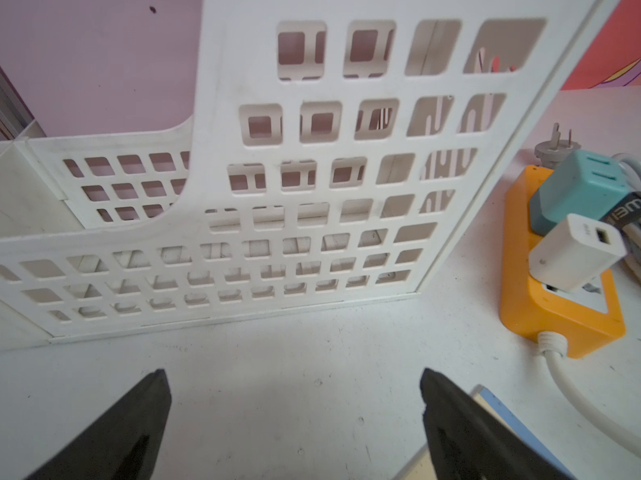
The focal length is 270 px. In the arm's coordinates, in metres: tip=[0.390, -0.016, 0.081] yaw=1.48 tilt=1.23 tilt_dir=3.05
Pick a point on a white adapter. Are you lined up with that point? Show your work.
White adapter: at (575, 253)
Going straight down, the gripper lands at: (291, 431)
Error right in the picture ≈ 0.163 m
Error up in the picture ≈ 0.070 m
Picture right, in the arm's axes = (cos(yaw), sin(yaw)) = (cos(1.48), sin(1.48)) = (0.091, 0.996)
Picture up, in the arm's axes = (-sin(yaw), cos(yaw)) = (-0.996, 0.091)
Move = error right × picture right + error up × picture up = 0.163 × (0.091, 0.996) + 0.070 × (-0.996, 0.091) = (-0.055, 0.169) m
New position = tip + move = (0.390, -0.016) + (-0.055, 0.169) = (0.335, 0.153) m
Length of the move = √((-0.055)² + 0.169²) = 0.178 m
Lined up (within 0.02 m)? 0.178 ≥ 0.02, so no
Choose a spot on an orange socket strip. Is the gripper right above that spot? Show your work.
Orange socket strip: at (563, 324)
Going straight down, the gripper lands at: (291, 431)
Error right in the picture ≈ 0.163 m
Error up in the picture ≈ 0.046 m
Picture right, in the arm's axes = (cos(yaw), sin(yaw)) = (cos(1.48), sin(1.48)) = (0.091, 0.996)
Picture up, in the arm's axes = (-sin(yaw), cos(yaw)) = (-0.996, 0.091)
Move = error right × picture right + error up × picture up = 0.163 × (0.091, 0.996) + 0.046 × (-0.996, 0.091) = (-0.031, 0.167) m
New position = tip + move = (0.390, -0.016) + (-0.031, 0.167) = (0.359, 0.151) m
Length of the move = √((-0.031)² + 0.167²) = 0.170 m
Lined up (within 0.02 m)? 0.170 ≥ 0.02, so no
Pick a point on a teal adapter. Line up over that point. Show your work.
Teal adapter: at (579, 187)
Going straight down, the gripper lands at: (291, 431)
Error right in the picture ≈ 0.184 m
Error up in the picture ≈ 0.110 m
Picture right, in the arm's axes = (cos(yaw), sin(yaw)) = (cos(1.48), sin(1.48)) = (0.091, 0.996)
Picture up, in the arm's axes = (-sin(yaw), cos(yaw)) = (-0.996, 0.091)
Move = error right × picture right + error up × picture up = 0.184 × (0.091, 0.996) + 0.110 × (-0.996, 0.091) = (-0.093, 0.193) m
New position = tip + move = (0.390, -0.016) + (-0.093, 0.193) = (0.297, 0.177) m
Length of the move = √((-0.093)² + 0.193²) = 0.214 m
Lined up to begin with (within 0.02 m)? 0.214 ≥ 0.02, so no
